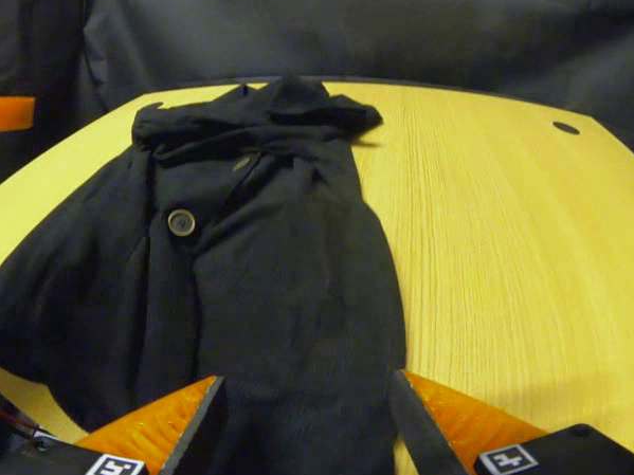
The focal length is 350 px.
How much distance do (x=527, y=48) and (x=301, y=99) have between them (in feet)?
2.220

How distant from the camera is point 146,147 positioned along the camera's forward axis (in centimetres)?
36.0

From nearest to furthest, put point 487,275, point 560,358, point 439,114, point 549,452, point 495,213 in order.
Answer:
point 549,452 < point 560,358 < point 487,275 < point 495,213 < point 439,114

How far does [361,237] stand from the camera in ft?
0.821

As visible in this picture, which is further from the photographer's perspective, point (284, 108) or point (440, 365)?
point (284, 108)

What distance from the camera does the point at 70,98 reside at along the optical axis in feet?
2.558

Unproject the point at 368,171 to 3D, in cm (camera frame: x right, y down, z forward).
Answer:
(5.4, -7.7, 35.1)

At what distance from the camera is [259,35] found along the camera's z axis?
754 mm

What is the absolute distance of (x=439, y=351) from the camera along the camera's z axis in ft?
0.607

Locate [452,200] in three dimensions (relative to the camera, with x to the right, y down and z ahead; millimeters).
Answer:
(126, -41, 307)

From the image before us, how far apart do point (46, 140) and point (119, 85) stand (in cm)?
31.8

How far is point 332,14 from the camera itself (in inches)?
26.86

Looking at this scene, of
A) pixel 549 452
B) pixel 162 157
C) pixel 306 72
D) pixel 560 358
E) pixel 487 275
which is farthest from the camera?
pixel 306 72

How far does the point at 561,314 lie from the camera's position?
7.71 inches

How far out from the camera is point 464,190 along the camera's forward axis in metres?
0.320

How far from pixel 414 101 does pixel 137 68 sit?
848 mm

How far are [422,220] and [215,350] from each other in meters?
0.199

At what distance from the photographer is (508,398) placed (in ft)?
0.508

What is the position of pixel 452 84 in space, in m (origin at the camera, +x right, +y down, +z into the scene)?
(0.338, -0.436, 0.747)

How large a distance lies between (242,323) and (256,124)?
25.7cm

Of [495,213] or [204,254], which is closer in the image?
[204,254]

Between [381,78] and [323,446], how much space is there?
2.860 ft
